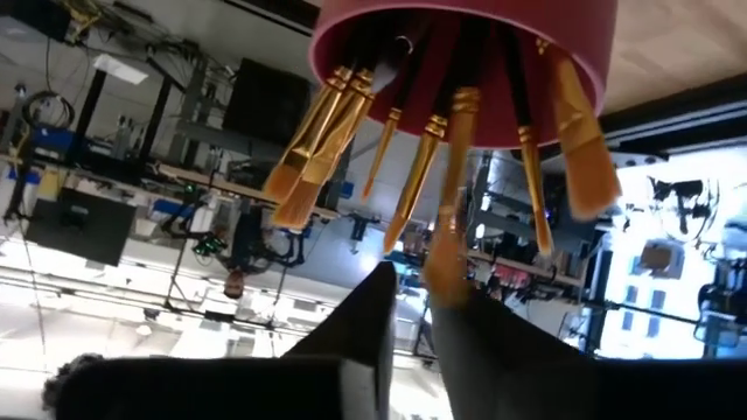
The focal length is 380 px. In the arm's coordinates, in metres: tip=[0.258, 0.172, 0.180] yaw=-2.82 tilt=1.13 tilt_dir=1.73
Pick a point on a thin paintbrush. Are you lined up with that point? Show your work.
Thin paintbrush: pixel (511, 47)
Going straight down, the gripper lands at: (466, 115)
Offset right in the picture ≈ 0.005 m
Offset up in the picture ≈ 0.008 m
Picture right, in the arm's axes = (cos(yaw), sin(yaw)) = (cos(-2.82), sin(-2.82)) = (-0.949, -0.316)
Picture up, in the arm's axes = (-sin(yaw), cos(yaw)) = (0.316, -0.949)
Move = offset right * picture right + offset up * picture up = 0.005 * (-0.949, -0.316) + 0.008 * (0.316, -0.949) = (-0.002, -0.009) m
Goal = tip + move = (0.258, 0.172) + (-0.002, -0.009) = (0.256, 0.163) m
Length of the move = sqrt((-0.002)^2 + (-0.009)^2) = 0.009 m
Lined up (within 0.02 m)? 0.009 < 0.02, so yes
